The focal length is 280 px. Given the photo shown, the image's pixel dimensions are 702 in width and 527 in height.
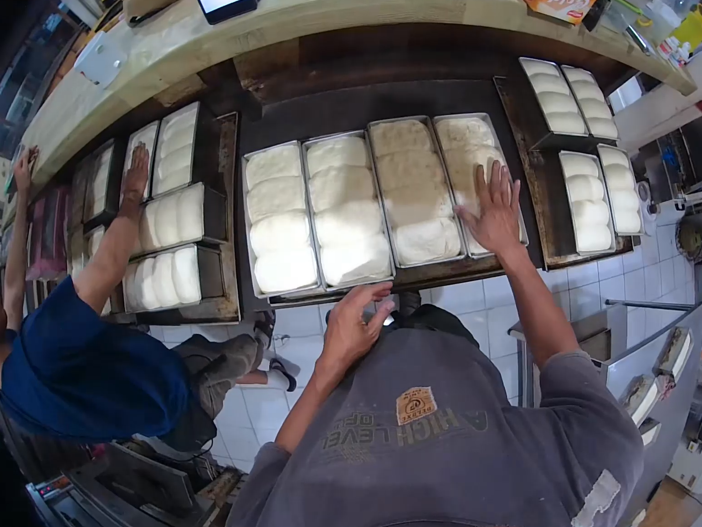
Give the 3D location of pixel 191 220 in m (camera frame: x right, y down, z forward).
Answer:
(-0.386, -0.099, 0.586)

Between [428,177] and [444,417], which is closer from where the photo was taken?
[444,417]

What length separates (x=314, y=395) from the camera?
0.411m

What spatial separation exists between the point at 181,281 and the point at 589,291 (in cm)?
212.3

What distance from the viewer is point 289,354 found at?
1508mm

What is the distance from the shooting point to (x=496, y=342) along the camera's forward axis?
1.438 m

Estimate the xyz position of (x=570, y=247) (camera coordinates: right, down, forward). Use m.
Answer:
(0.616, -0.042, 0.610)

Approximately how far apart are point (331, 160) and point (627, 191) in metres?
0.796

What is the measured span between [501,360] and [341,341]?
4.786 feet

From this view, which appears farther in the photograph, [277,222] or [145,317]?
[145,317]

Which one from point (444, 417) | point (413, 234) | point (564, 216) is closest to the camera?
point (444, 417)

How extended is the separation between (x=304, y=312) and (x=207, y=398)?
916mm

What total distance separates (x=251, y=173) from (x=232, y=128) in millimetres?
276

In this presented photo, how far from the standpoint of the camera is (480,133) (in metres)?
0.544

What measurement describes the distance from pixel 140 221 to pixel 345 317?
0.622m

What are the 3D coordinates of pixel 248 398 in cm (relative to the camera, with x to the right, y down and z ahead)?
(-67.8, 85.6, 156.1)

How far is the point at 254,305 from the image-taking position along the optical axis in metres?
1.448

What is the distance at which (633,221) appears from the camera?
0.455 meters

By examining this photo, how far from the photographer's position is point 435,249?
0.529 m

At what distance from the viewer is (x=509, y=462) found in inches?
6.35

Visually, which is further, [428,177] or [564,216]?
[564,216]

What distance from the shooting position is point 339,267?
1.801ft

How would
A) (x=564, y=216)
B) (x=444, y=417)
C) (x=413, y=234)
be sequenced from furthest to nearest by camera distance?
(x=564, y=216) > (x=413, y=234) > (x=444, y=417)
